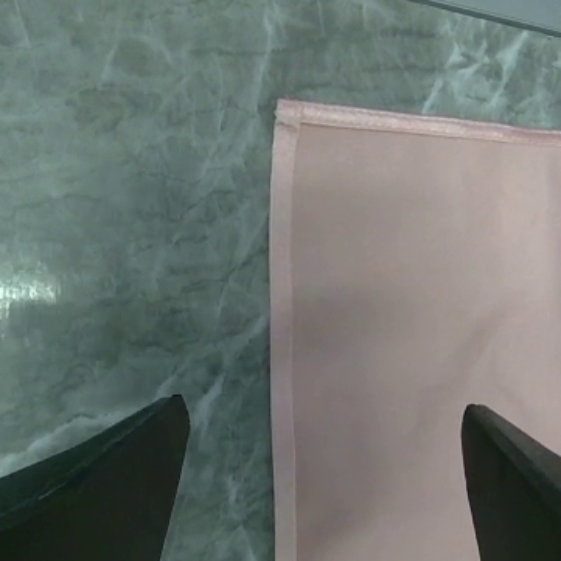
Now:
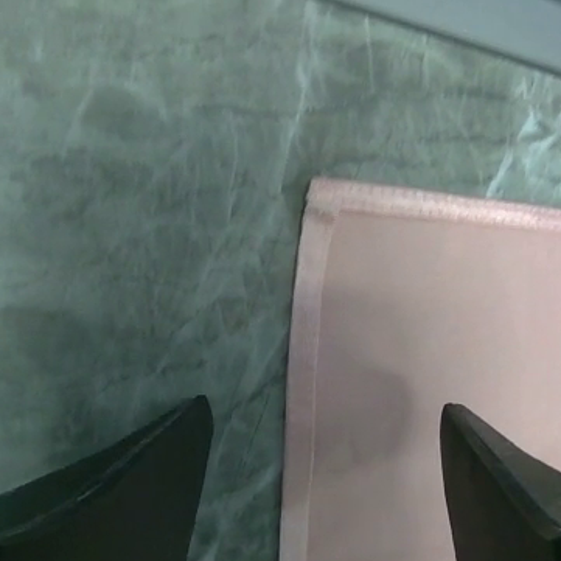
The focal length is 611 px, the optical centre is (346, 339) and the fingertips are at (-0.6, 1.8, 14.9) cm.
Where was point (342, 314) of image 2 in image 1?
[309, 201]
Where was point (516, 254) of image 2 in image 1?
[451, 157]
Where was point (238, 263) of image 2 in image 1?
[227, 163]
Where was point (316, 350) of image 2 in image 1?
[289, 229]
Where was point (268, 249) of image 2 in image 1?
[249, 153]
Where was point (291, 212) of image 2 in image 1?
[265, 126]
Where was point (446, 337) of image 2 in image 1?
[395, 221]
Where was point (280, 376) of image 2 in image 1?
[264, 250]
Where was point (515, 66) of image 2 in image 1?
[438, 10]
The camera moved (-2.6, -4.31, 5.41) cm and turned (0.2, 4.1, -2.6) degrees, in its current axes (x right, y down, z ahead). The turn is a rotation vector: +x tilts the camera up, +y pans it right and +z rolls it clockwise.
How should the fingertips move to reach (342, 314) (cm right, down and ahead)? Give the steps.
In image 1: (309, 201)
Lens distortion: small
With the camera's turn undone = (309, 201) rotated by (-0.2, -4.1, 2.6) degrees = (271, 200)
Shift in y = 200 - 314 = -114 px
Pixels from centre = 200 - 339 = -139 px
Depth = (focal length * move down - pixels from centre * move ahead) / shift = (611 * (-4.31) - (-139) * 5.41) / (-114) = (-2633.41 - (-751.99)) / (-114) = -1881.42 / (-114) = 16.5 cm
Right of the camera = (x - centre x) * depth / focal length = (342 - 346) * 16.5 / 611 = -0.1 cm
Down from the camera = (y - centre y) * depth / focal length = (314 - 339) * 16.5 / 611 = -0.7 cm
Offset = (right, down, depth) - fingertips = (-0.1, -0.7, 16.5) - (-0.6, 1.8, 14.9) = (0.5, -2.5, 1.6) cm
Between the fingers? no
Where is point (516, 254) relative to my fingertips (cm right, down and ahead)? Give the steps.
In image 1: (451, 157)
Lens distortion: small
With the camera's turn undone = (451, 157) rotated by (-0.2, -4.1, 2.6) degrees = (414, 165)
Shift in x = 414 - 516 = -102 px
Pixels from centre = 414 - 346 = 68 px
Depth = (focal length * move right - pixels from centre * move ahead) / shift = (611 * (-2.6) - 68 * 5.41) / (-102) = (-1588.6 - 367.88) / (-102) = -1956.48 / (-102) = 19.2 cm
Right of the camera = (x - centre x) * depth / focal length = (516 - 346) * 19.2 / 611 = 5.3 cm
Down from the camera = (y - centre y) * depth / focal length = (254 - 339) * 19.2 / 611 = -2.7 cm
Offset = (right, down, depth) - fingertips = (5.3, -2.7, 19.2) - (-0.6, 1.8, 14.9) = (5.9, -4.5, 4.3) cm
Between the fingers? no
